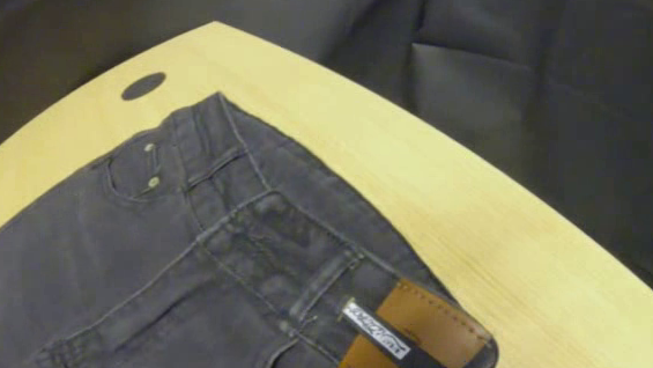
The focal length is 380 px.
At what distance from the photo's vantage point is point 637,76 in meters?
0.484

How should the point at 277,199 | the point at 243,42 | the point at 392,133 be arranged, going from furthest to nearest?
the point at 243,42 > the point at 392,133 > the point at 277,199

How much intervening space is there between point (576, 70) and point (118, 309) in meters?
0.789

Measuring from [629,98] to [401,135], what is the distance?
0.624 meters

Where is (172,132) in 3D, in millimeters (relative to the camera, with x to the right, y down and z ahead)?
(-115, -48, 260)

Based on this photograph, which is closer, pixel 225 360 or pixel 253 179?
pixel 225 360

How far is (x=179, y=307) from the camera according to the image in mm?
152

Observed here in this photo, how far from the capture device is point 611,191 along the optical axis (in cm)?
66.3

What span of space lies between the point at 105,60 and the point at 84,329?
0.450 meters

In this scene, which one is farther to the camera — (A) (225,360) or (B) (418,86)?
(B) (418,86)

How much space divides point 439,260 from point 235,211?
0.107 metres

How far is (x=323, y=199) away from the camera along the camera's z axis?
0.188 meters

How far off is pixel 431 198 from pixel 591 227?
0.843 metres

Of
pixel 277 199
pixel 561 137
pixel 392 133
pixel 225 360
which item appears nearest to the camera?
pixel 225 360

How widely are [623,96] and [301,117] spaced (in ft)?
2.161

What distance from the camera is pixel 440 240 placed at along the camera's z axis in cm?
16.8

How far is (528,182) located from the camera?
0.815 m

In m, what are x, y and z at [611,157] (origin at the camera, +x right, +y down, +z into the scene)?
(0.601, -0.097, 0.622)

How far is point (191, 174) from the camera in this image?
0.718 ft

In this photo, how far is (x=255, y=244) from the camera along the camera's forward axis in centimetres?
17.0

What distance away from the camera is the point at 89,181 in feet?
0.786

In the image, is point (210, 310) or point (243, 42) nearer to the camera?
point (210, 310)

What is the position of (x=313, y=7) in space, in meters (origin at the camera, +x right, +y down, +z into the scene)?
(-0.031, -0.332, 0.545)
